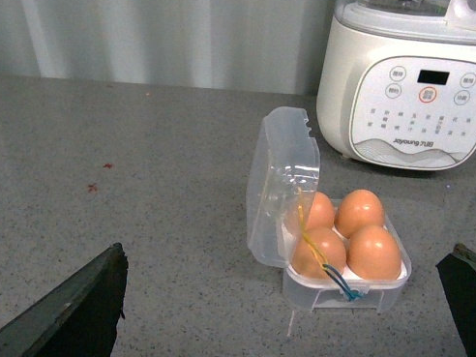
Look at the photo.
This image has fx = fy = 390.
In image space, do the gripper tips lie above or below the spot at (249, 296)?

above

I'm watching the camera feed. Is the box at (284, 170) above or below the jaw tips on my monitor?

above

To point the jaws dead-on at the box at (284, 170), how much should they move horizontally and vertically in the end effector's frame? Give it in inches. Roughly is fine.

right: 1 inch, down: 2 inches

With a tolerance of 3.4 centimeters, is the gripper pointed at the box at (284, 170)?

no

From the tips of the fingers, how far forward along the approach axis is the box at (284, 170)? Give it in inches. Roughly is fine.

5 inches

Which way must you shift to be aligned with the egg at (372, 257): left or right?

right

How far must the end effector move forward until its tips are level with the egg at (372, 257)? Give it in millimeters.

138 millimeters

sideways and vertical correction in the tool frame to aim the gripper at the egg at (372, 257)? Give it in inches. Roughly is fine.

right: 3 inches, down: 5 inches

